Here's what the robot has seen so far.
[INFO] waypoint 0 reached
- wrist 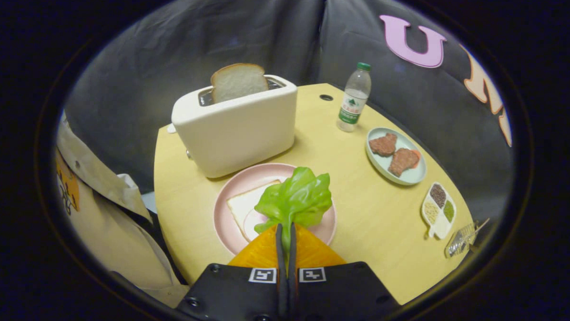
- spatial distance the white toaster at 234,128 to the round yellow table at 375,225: 32.1 cm
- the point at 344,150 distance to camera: 36.7 cm
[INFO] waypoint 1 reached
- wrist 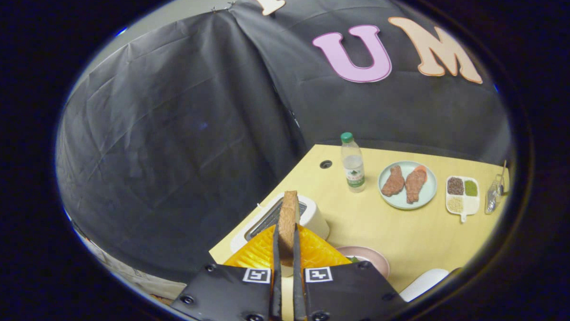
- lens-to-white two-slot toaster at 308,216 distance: 28.5 cm
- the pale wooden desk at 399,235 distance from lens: 27.1 cm
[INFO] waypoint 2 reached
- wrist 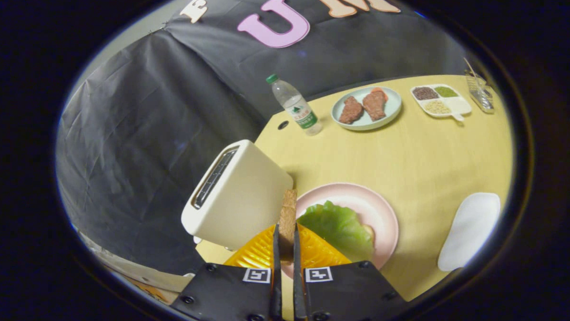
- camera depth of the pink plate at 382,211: 18.0 cm
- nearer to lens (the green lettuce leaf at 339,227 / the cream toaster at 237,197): the green lettuce leaf
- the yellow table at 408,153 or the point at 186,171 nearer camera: the yellow table at 408,153
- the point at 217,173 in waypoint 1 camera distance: 69.9 cm
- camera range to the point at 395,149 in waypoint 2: 24.7 cm
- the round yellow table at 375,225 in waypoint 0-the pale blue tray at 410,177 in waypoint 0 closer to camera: the round yellow table
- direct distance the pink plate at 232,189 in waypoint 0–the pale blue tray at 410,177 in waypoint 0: 41.4 cm
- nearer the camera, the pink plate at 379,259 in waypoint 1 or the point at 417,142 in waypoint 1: the pink plate at 379,259 in waypoint 1
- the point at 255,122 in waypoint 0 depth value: 23.6 cm
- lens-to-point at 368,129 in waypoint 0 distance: 42.9 cm
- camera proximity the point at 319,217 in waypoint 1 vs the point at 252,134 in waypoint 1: the point at 319,217 in waypoint 1
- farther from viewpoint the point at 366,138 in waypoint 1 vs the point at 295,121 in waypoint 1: the point at 295,121 in waypoint 1
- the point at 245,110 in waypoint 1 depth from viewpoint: 72.9 cm
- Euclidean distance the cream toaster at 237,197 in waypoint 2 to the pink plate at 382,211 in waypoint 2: 22.7 cm
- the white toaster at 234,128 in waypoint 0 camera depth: 22.3 cm
